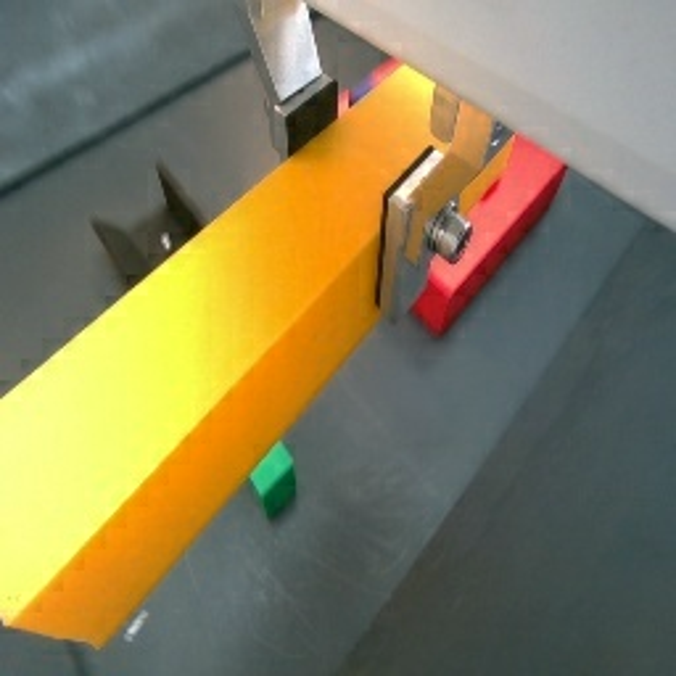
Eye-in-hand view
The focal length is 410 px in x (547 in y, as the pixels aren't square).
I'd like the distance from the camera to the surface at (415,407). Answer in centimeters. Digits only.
37.4
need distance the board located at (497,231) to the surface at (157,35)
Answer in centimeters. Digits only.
49.2
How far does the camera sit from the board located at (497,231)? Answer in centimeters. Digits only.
39.5
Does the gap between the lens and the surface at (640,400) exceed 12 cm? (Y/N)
Y.
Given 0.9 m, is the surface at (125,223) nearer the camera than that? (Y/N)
Y.
